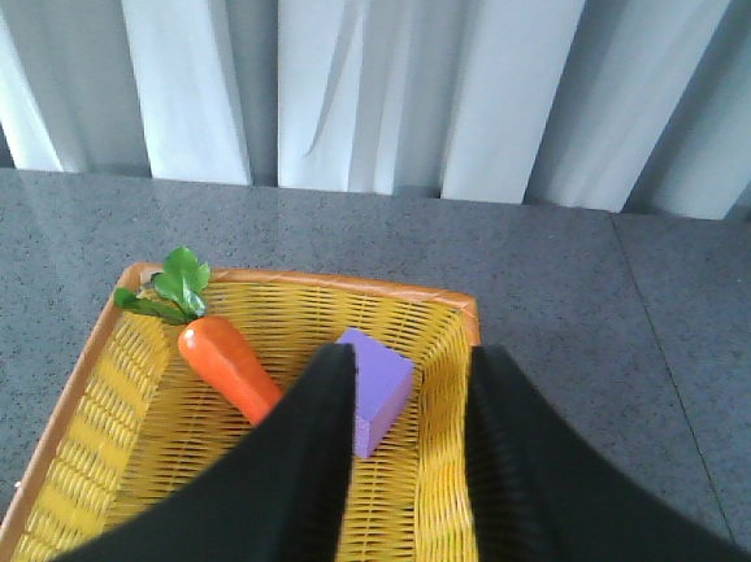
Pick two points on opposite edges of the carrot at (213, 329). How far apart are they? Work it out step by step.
Physical size ≈ 12.8 cm
Edges: (153, 277), (277, 385)
Apparent size = √((277 - 153)² + (385 - 277)²) = 164 px
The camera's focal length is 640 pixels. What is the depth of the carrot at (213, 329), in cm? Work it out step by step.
Distance from the camera = focal length × physical size / apparent size = 640 × 12.8 / 164 = 50.0 cm
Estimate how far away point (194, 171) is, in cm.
68.2
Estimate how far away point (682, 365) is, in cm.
60.9
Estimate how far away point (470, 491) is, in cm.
11.3
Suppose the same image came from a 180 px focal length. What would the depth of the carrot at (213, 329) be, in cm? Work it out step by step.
Distance from the camera = focal length × physical size / apparent size = 180 × 12.8 / 164 = 14.0 cm
